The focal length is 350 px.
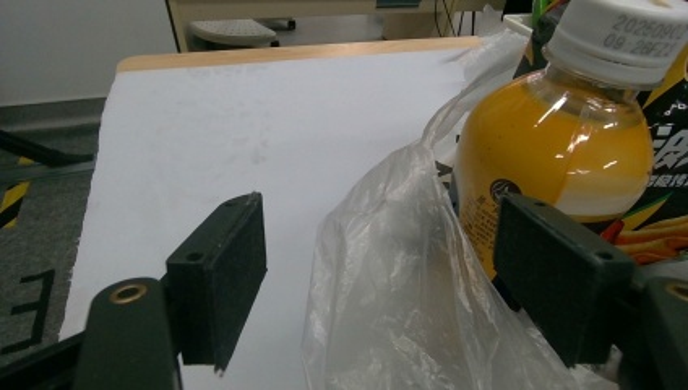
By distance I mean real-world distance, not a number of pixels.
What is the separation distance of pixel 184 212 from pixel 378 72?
0.942 feet

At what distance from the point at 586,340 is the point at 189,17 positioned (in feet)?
4.833

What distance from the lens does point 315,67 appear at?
0.421 meters

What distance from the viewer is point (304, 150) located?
11.98 inches

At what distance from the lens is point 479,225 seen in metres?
0.120

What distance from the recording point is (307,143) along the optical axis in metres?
0.311

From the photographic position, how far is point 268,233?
0.236 meters

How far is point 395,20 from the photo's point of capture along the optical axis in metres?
1.902

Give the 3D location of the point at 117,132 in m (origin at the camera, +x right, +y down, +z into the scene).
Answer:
(-0.194, -0.054, 0.300)

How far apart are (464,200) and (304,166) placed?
173 mm

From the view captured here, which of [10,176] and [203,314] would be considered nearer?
[203,314]

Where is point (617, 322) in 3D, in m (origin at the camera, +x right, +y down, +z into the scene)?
(0.050, 0.023, 0.064)

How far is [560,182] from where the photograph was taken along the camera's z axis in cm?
10.5

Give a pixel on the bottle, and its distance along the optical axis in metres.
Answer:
(560, 153), 0.104 metres

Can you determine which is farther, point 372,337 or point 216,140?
point 216,140

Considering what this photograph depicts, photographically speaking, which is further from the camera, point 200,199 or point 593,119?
point 200,199

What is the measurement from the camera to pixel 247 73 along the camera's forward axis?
1.293 ft

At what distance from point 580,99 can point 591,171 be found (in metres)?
0.021
